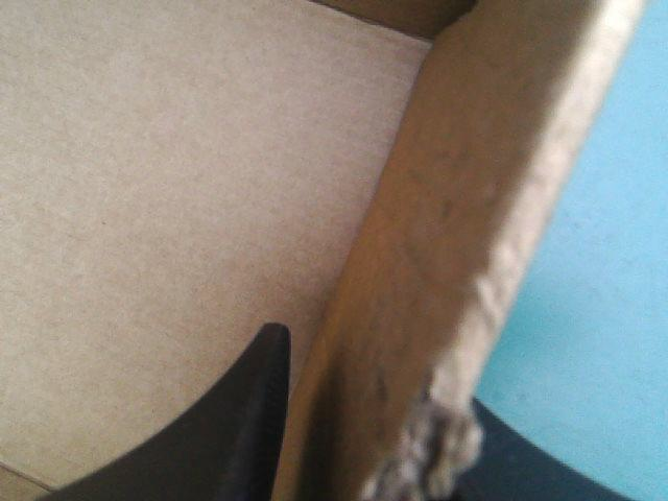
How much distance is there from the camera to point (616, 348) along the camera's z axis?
14.5cm

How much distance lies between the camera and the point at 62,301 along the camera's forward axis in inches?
6.40

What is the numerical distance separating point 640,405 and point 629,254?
4.3 cm

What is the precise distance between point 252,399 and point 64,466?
0.122 m

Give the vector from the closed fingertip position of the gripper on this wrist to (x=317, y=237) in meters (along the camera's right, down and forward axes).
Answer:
(-0.006, -0.029, 0.029)

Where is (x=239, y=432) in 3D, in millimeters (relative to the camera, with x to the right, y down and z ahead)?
(-14, 30, 75)

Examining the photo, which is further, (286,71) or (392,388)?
(286,71)

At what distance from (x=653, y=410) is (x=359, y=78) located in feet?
0.407

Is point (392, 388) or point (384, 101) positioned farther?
point (384, 101)

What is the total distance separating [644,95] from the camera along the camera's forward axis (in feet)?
0.457

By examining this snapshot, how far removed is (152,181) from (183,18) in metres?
0.048

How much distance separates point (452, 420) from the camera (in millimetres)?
66

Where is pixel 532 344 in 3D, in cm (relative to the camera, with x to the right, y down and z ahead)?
(5.7, 3.4, 14.8)

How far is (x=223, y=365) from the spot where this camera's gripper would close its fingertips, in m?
0.051

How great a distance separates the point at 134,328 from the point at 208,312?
0.024 meters

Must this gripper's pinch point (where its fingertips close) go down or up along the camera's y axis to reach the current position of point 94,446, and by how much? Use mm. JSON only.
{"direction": "down", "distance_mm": 38}

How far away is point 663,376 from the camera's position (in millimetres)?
145

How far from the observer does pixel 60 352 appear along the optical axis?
0.537 ft

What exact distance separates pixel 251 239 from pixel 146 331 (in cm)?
4.3

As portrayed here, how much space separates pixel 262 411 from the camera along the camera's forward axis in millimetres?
84

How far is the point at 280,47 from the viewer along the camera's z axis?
14.5 centimetres

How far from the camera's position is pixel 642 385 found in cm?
14.6

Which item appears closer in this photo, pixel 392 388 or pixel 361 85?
pixel 392 388

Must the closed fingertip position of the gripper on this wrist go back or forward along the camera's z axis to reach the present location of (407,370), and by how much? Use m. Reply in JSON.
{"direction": "back", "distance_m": 0.050}

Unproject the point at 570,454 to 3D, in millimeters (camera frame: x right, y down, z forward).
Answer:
(68, 66, 150)
